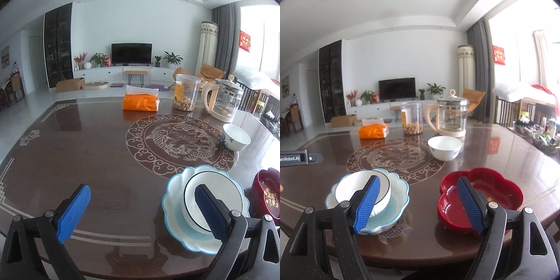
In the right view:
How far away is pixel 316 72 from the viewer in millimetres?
3077

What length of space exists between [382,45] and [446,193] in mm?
3438

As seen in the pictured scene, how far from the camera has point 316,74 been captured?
3.074 metres

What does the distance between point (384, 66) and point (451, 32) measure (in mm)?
1884

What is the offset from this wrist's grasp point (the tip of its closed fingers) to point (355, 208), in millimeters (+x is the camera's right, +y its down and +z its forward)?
(-41, 6, -57)

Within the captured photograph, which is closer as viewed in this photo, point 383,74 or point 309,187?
point 309,187

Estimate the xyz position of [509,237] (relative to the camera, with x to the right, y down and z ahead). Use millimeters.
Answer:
(173, 183, 158)

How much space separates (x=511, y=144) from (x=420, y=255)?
0.600m

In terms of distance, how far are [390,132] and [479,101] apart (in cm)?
196.5

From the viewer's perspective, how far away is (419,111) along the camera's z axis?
2.104 ft

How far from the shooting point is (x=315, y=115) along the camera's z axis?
3473 mm

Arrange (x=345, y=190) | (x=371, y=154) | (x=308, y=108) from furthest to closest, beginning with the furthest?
(x=308, y=108) > (x=371, y=154) > (x=345, y=190)

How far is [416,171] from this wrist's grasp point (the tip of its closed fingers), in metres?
0.262

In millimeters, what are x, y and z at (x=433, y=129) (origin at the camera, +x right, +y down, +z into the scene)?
(66, -52, 653)

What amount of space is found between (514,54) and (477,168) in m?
3.072

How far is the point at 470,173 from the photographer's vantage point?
0.940 feet

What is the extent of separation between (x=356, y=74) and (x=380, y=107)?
1.131 metres

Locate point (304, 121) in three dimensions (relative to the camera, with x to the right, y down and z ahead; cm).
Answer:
(-381.0, -62.8, 312.0)

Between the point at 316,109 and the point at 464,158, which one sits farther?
the point at 316,109

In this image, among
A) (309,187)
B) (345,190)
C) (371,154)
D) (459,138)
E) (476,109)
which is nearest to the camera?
(345,190)

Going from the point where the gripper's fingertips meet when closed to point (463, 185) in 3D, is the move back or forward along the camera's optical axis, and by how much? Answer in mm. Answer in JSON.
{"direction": "back", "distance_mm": 25}

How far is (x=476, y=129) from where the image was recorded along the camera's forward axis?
2.359ft

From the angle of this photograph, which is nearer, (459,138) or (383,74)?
(459,138)

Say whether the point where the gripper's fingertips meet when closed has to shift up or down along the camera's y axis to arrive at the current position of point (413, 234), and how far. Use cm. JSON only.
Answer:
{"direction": "down", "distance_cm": 13.4}

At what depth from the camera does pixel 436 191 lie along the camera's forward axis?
308 millimetres

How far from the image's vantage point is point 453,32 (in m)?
2.427

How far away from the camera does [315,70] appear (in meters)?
3.014
